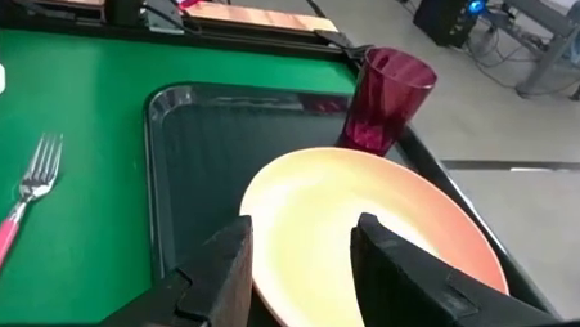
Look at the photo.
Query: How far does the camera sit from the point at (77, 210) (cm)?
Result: about 35.8 cm
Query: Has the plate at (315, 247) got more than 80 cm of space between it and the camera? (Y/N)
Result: N
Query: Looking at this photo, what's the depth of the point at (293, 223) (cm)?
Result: about 40.2 cm
